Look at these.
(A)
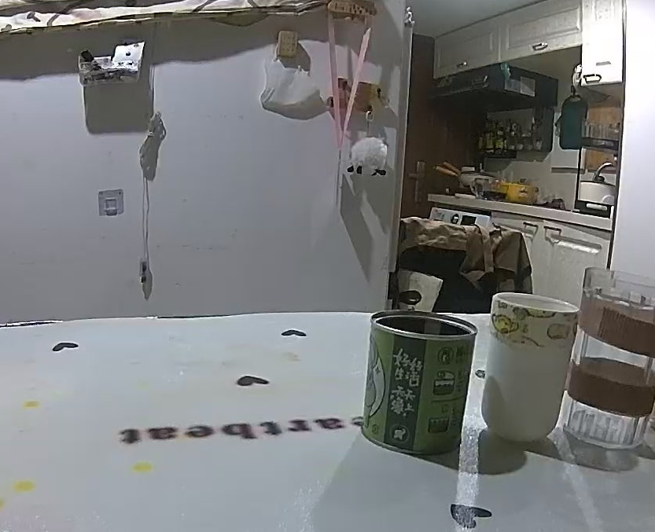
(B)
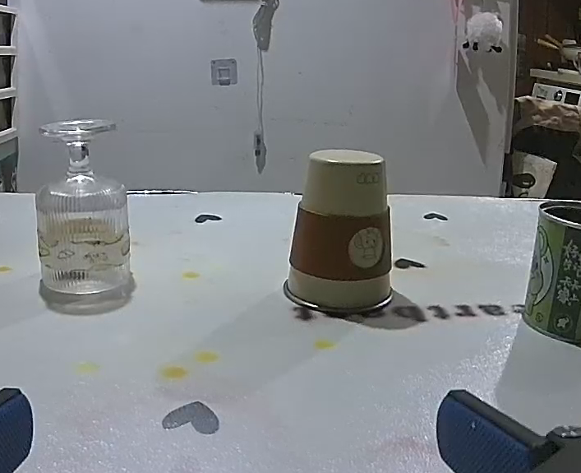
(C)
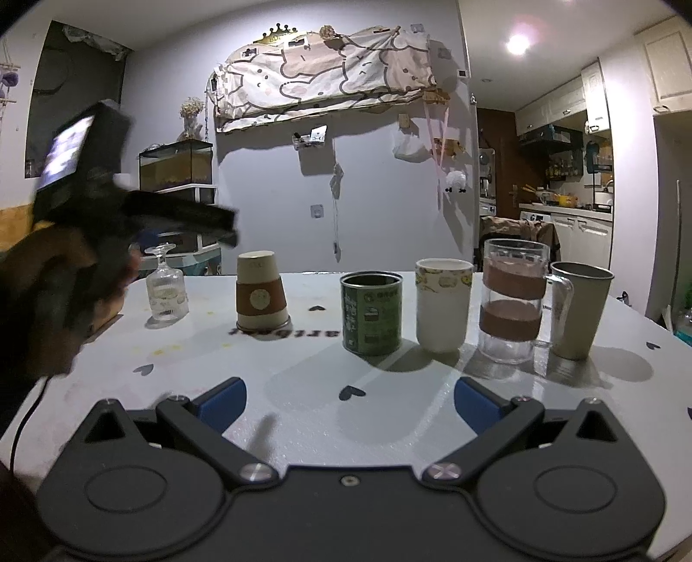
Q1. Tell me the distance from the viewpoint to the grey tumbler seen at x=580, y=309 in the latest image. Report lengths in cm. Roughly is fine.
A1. 28 centimetres or so.

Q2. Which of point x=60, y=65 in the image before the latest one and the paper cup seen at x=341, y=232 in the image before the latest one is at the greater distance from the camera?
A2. That's point x=60, y=65 in the image before the latest one.

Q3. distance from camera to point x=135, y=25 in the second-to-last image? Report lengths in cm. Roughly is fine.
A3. Depth: 123 centimetres.

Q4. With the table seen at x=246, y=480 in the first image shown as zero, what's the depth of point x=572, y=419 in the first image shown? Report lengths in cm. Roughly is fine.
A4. About 10 centimetres further away.

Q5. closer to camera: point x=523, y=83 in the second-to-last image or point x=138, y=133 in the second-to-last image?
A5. Point x=138, y=133 in the second-to-last image is in front.

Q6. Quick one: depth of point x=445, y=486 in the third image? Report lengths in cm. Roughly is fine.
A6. Point x=445, y=486 in the third image sits about 5 centimetres away.

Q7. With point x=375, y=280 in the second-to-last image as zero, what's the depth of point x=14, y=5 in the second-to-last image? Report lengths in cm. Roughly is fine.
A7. About 75 centimetres.

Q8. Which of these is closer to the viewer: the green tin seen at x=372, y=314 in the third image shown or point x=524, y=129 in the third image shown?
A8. The green tin seen at x=372, y=314 in the third image shown is in front.

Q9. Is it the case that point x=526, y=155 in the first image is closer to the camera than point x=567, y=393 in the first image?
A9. no

